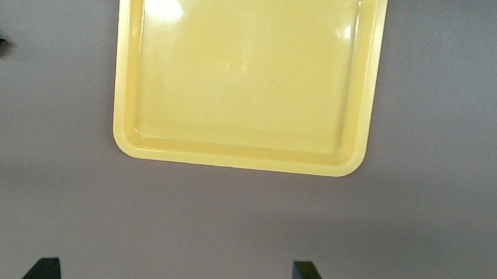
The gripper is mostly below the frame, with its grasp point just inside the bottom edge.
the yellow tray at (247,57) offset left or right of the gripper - 7.0 cm to the right.
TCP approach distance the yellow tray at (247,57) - 38.1 cm.
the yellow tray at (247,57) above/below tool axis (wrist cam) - 10.8 cm up.
